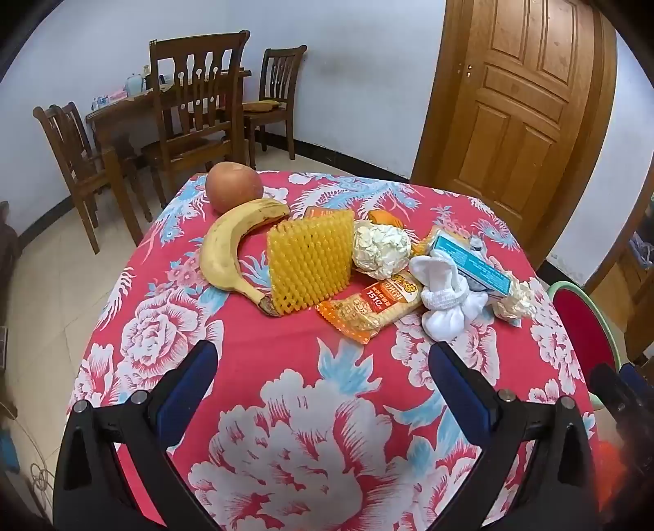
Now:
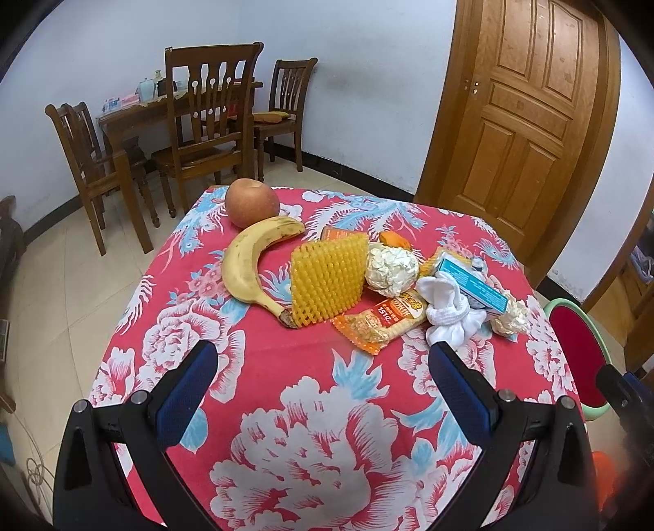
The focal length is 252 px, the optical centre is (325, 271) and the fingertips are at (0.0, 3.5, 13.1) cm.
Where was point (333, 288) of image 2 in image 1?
[316, 271]
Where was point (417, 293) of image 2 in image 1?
[411, 275]
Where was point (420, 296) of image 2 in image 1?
[414, 278]
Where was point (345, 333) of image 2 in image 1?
[331, 321]
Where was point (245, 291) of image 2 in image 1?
[222, 278]
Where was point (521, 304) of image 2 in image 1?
[525, 285]
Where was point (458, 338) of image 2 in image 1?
[457, 323]
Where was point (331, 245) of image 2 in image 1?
[311, 223]
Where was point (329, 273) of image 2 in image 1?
[310, 254]
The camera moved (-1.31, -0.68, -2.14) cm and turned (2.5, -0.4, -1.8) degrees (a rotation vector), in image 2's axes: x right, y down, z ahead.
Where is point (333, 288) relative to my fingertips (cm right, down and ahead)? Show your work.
In image 1: (316, 271)
Lens distortion: small
Corrected for the turn = (316, 271) rotated by (-2.5, 0.4, 1.8) degrees = (318, 282)
Disparity in x = 318 − 333 = -15 px
Pixels from centre = 318 − 325 = -7 px
Depth = (focal length × move right − pixels from centre × move ahead) ÷ disparity = (252 × (-1.31) − (-7) × (-2.14)) ÷ (-15) = (-330.12 − 14.98) ÷ (-15) = -345.1 ÷ (-15) = 23.0 cm
Right of the camera = (x − centre x) × depth ÷ focal length = (333 − 325) × 23.0 ÷ 252 = 0.7 cm
Down from the camera = (y − centre y) × depth ÷ focal length = (288 − 271) × 23.0 ÷ 252 = 1.6 cm
Offset = (right, down, depth) − fingertips = (0.7, 1.6, 23.0) − (0.0, 3.5, 13.1) = (0.7, -1.9, 9.9) cm
Would the fingertips close on that exact spot? no
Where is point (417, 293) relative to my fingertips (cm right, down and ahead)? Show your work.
In image 1: (411, 275)
Lens distortion: small
Corrected for the turn = (411, 275) rotated by (-2.5, 0.4, 1.8) degrees = (413, 289)
Disparity in x = 413 − 417 = -4 px, too small to triangulate
Estimated depth ≈ 25.3 cm
Right of the camera ≈ 9.7 cm
Down from the camera ≈ 2.4 cm
Offset = (right, down, depth) − fingertips = (9.7, 2.4, 25.3) − (0.0, 3.5, 13.1) = (9.7, -1.1, 12.2) cm
Would the fingertips close on that exact spot? no
